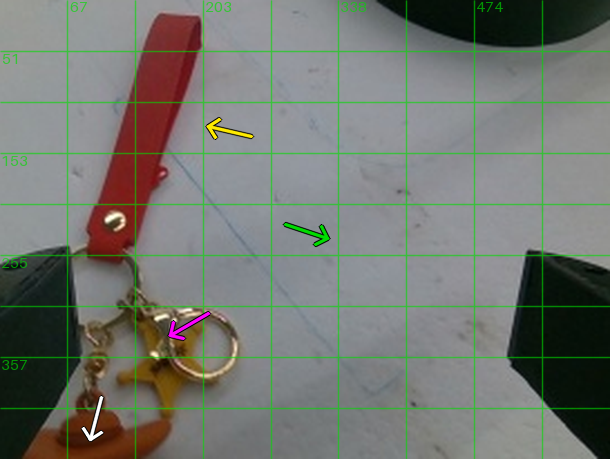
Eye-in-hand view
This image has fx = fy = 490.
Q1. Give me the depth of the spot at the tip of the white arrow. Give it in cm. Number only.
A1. 12.4

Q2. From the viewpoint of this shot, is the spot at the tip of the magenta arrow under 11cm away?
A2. no

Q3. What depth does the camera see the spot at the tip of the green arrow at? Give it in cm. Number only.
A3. 17.6

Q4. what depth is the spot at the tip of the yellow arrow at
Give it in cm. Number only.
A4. 19.1

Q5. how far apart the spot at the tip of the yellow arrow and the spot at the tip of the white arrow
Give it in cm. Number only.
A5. 12.0

